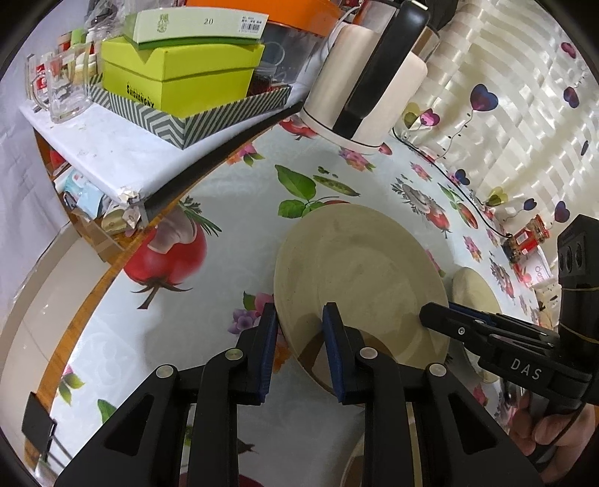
Along the camera's viewing axis, the spot at (305, 96) is 16.1 inches out.
Along the camera's viewing axis, the spot at (171, 344) is 4.5 inches out.
Along the camera's viewing axis, the spot at (252, 61) is 8.7 inches out.
